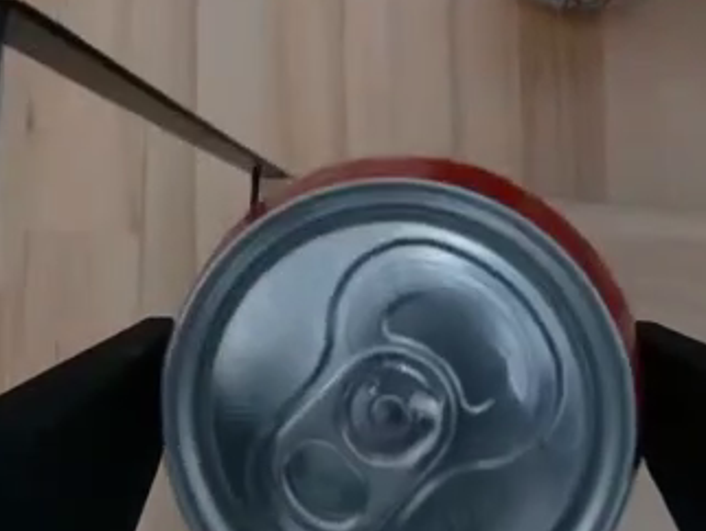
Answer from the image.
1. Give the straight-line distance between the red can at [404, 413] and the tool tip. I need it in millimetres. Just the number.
24
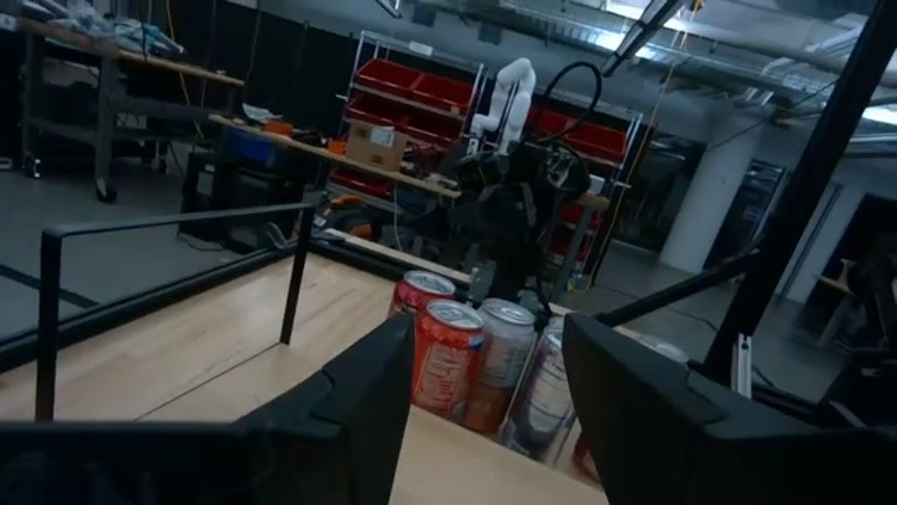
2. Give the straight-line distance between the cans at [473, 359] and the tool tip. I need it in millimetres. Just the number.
300
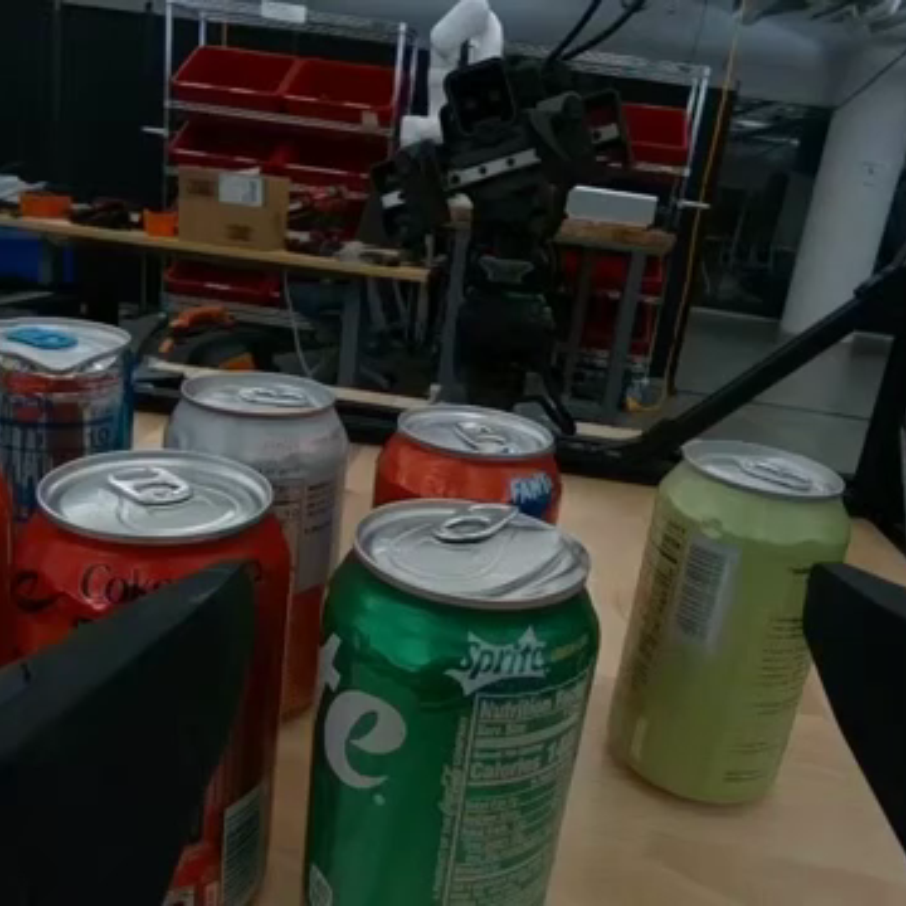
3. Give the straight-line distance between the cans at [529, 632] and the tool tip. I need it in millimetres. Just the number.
68
